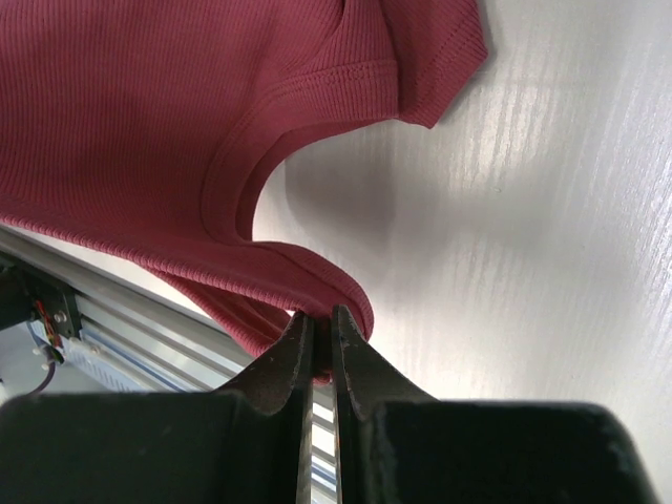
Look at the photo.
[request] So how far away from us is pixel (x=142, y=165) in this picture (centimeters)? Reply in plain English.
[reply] I'd estimate 16.6 cm.
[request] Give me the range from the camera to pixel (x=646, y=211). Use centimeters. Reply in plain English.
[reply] 14.2 cm or so.
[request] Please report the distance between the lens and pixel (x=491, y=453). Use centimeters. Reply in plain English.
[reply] 3.1 cm or so.
